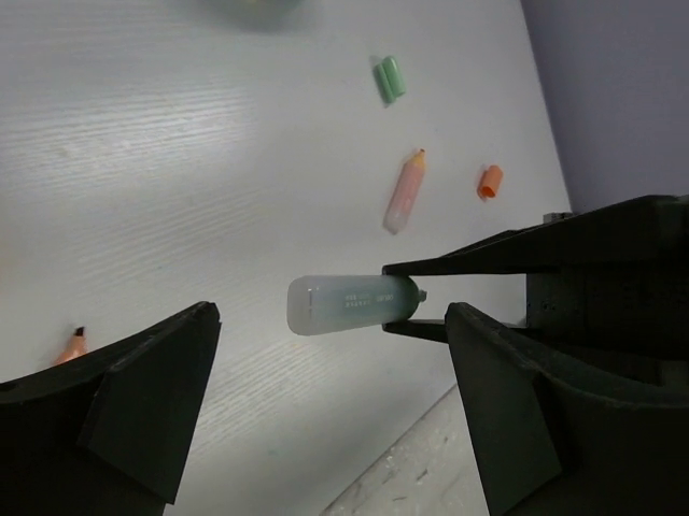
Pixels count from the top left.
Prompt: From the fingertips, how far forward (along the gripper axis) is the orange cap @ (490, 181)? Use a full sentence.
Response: The approach-axis offset between the TCP and the orange cap @ (490, 181) is 33.7cm.

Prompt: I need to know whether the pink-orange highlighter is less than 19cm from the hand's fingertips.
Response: no

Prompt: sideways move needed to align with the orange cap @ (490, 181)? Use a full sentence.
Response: The horizontal offset in the image from the tool tip to the orange cap @ (490, 181) is 18.9cm right.

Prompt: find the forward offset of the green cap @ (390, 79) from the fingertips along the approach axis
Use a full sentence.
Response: The along-axis distance from the fingertips to the green cap @ (390, 79) works out to 33.9cm.

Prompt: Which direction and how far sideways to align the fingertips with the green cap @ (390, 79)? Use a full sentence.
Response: To line the gripper up with the green cap @ (390, 79), it needs to move 5.1cm right.

